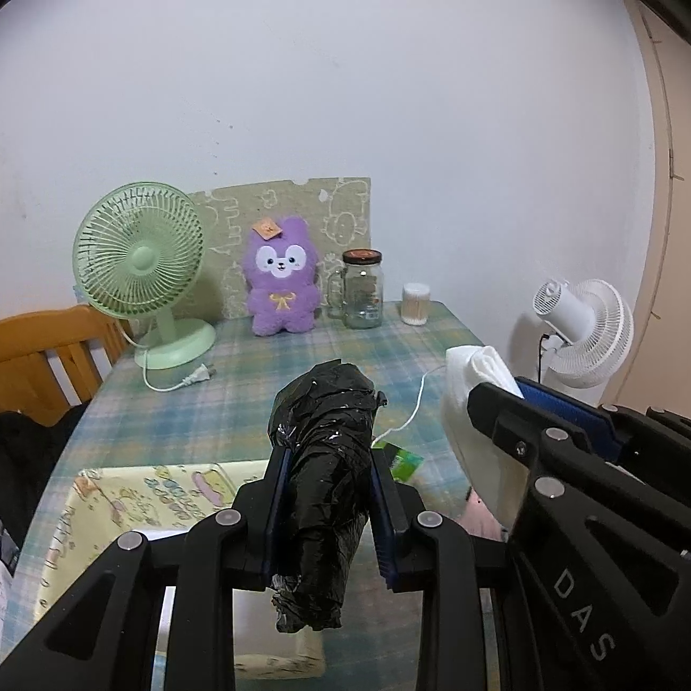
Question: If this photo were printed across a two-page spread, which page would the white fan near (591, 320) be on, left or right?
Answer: Right

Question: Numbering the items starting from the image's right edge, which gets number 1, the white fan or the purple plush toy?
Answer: The white fan

